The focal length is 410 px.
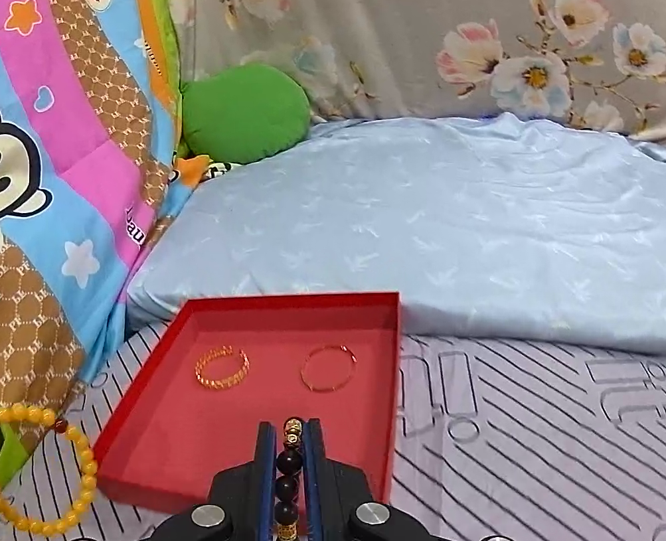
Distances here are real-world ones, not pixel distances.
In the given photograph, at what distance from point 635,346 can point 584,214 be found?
0.28 m

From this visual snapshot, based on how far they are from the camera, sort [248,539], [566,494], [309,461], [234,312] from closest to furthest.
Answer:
[248,539]
[309,461]
[566,494]
[234,312]

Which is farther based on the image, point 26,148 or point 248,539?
point 26,148

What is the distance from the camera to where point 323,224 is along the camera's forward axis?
1.963 ft

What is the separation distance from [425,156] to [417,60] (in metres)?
0.34

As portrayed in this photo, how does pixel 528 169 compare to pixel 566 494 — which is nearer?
pixel 566 494

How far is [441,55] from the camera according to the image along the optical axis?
94.1 cm

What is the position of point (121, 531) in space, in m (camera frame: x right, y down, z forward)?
(-0.169, 0.207, 0.250)

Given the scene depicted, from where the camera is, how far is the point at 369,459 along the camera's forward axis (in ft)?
0.97

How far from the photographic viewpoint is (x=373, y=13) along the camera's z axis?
0.90 meters

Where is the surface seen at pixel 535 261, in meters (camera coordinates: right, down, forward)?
(0.244, -0.019, 0.456)

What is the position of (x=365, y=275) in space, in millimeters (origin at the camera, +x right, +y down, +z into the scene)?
(37, 6, 471)

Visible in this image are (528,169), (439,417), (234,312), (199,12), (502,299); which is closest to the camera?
(439,417)

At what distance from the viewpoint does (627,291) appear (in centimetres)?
38.9

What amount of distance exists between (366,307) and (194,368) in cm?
19.5

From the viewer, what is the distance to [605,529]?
20.5cm

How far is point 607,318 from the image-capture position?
361mm

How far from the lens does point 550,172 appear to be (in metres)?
0.72

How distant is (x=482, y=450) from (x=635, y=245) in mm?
405

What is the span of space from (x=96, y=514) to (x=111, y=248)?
14.39 inches

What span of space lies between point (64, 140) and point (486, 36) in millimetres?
948

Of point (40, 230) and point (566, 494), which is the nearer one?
point (566, 494)

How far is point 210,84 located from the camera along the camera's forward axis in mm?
969
